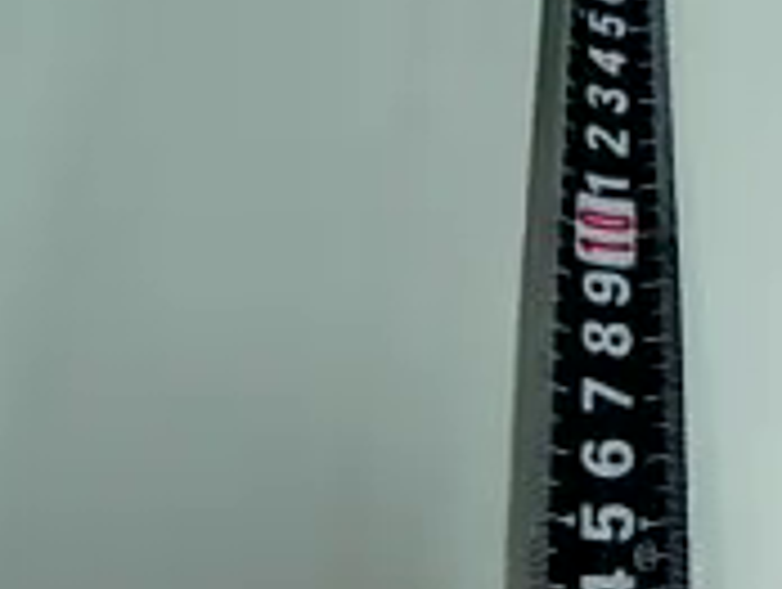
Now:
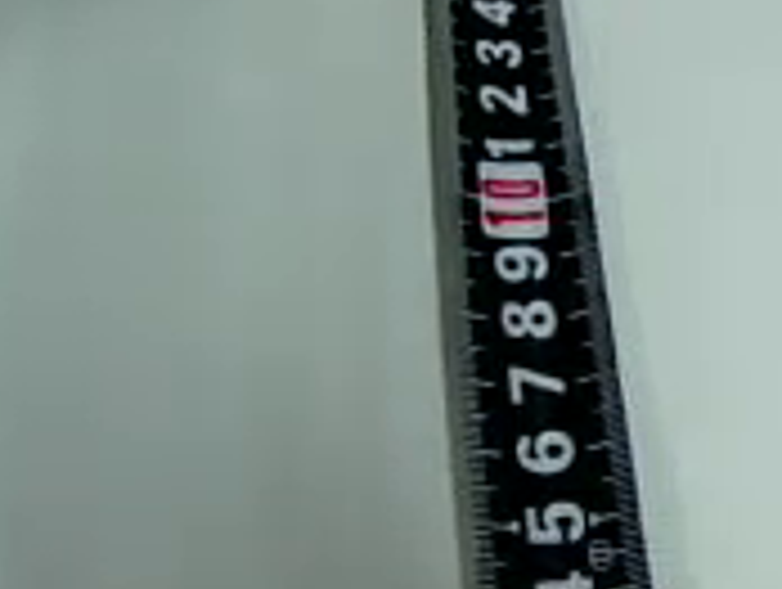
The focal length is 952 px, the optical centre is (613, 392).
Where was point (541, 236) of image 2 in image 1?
[627, 266]
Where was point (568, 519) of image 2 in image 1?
[620, 521]
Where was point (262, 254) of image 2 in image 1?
[352, 245]
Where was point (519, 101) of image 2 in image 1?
[620, 143]
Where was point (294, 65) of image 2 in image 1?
[406, 77]
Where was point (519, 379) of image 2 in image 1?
[591, 390]
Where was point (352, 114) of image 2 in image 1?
[456, 132]
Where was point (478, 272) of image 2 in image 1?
[566, 289]
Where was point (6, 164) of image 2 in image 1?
[110, 119]
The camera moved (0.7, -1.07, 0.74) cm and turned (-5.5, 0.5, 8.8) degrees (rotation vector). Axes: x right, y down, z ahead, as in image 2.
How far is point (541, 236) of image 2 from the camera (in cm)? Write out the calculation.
In image 1: (627, 266)
Lens distortion: small
With the camera's turn undone = (627, 266) rotated by (5.5, -0.5, -8.8) degrees = (592, 172)
Shift in y = 172 - 236 = -64 px
Pixels from centre = 172 - 392 = -220 px
Depth = (focal length * move down - pixels from centre * move ahead) / shift = (952 * (-1.07) - (-220) * 0.74) / (-64) = (-1018.64 - (-162.8)) / (-64) = -855.84 / (-64) = 13.4 cm
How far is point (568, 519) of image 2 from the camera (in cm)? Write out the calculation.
In image 1: (620, 521)
Lens distortion: small
With the camera's turn undone = (620, 521) rotated by (5.5, -0.5, -8.8) degrees = (624, 427)
Shift in y = 427 - 519 = -92 px
Pixels from centre = 427 - 392 = 35 px
Depth = (focal length * move down - pixels from centre * move ahead) / shift = (952 * (-1.07) - 35 * 0.74) / (-92) = (-1018.64 - 25.9) / (-92) = -1044.54 / (-92) = 11.4 cm
